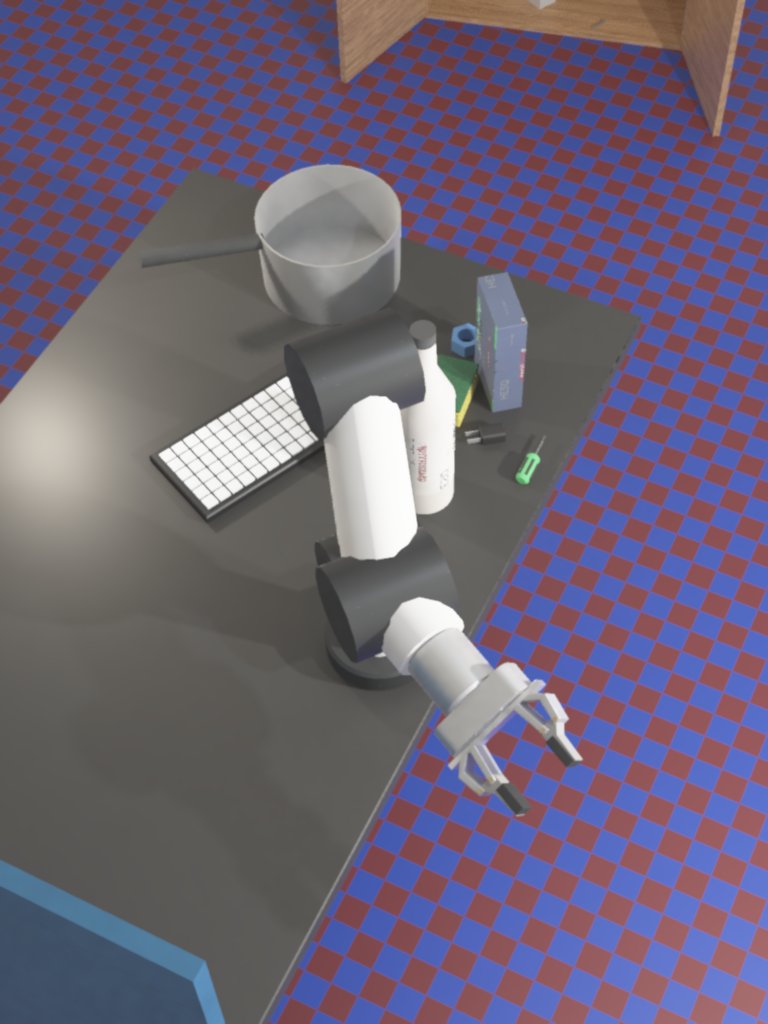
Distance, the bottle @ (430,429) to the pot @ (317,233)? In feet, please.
Approximately 1.8 feet.
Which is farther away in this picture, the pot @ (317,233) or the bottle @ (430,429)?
The pot is further.
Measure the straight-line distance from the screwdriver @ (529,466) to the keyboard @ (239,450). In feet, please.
1.2 feet or so.
